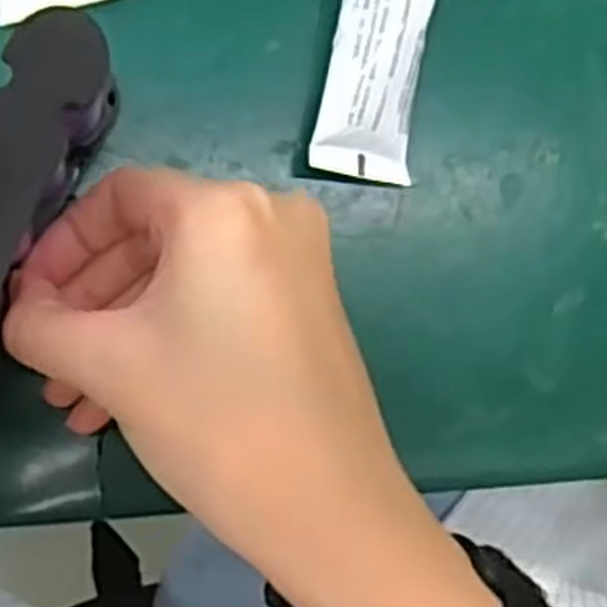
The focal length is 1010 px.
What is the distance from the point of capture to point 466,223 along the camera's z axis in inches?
14.03

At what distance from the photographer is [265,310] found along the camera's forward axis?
246 mm

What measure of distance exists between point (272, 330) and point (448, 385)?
12.4 centimetres

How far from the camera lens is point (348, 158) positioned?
0.335 metres

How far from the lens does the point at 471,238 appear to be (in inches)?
14.07

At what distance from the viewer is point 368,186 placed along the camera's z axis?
0.348 metres

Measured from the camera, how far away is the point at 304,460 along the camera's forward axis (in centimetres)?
24.7

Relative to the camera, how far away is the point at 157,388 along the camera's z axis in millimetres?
246

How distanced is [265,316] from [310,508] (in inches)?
1.82

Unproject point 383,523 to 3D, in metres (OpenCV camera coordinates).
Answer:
(0.018, 0.052, 0.252)

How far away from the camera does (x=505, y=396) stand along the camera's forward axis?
359mm

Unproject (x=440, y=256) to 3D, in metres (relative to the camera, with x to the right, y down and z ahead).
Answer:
(0.046, -0.017, 0.355)

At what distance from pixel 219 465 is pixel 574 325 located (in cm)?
16.7

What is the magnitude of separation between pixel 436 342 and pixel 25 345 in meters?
0.148

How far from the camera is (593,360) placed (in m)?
0.365

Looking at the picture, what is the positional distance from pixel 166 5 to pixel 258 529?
0.592 feet

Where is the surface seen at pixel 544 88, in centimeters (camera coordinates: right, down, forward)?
(8.2, -7.5, 36.2)
